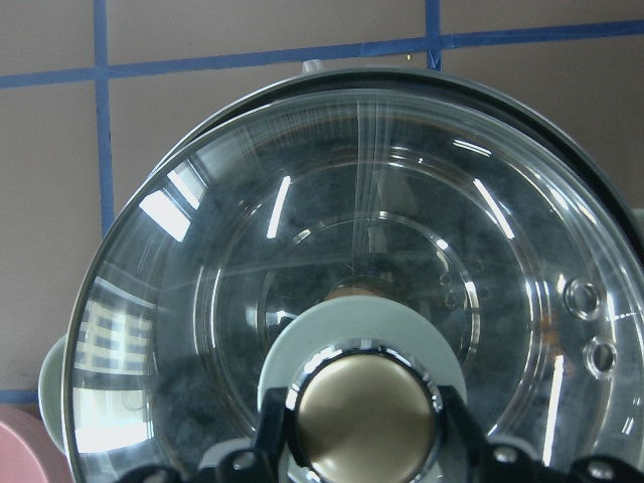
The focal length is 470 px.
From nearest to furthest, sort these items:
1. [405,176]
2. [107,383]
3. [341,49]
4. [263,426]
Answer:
[263,426]
[107,383]
[405,176]
[341,49]

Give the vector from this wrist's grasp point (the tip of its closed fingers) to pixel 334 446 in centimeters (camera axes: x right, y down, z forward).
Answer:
(-0.9, -0.1, -2.7)

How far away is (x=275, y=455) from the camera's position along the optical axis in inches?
4.61

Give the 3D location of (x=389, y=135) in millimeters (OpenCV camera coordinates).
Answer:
(31, -52, 233)

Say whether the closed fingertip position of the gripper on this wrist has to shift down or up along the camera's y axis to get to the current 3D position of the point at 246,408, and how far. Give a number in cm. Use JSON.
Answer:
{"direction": "down", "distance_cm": 3.6}

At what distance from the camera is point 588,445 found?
0.650 ft

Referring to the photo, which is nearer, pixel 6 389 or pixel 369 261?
pixel 369 261

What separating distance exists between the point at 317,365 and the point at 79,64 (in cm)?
32.0

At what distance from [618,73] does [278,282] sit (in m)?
0.263

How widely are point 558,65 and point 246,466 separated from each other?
0.318m

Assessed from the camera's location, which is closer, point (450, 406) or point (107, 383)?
point (450, 406)

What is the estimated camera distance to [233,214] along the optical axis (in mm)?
252

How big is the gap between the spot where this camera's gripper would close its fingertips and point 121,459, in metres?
0.114

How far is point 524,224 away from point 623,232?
54 mm

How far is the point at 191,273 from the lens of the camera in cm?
24.5

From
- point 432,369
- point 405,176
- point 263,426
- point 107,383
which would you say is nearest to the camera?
point 263,426

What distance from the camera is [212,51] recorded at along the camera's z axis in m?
0.334

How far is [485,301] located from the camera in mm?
265

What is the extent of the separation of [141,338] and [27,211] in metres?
0.198

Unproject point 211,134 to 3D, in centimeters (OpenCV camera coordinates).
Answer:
(-4.9, -4.4, 19.8)

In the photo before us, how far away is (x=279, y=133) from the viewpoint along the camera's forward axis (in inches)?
8.53

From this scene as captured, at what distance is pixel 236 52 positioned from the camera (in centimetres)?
33.3

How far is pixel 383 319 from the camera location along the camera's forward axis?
0.158 meters

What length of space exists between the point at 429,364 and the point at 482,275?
0.122 m

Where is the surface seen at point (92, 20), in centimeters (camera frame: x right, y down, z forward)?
(-17.5, -16.1, 34.3)

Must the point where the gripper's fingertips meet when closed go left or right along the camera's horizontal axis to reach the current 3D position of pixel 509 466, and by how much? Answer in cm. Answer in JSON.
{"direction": "right", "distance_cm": 3.1}

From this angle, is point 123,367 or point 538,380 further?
point 538,380
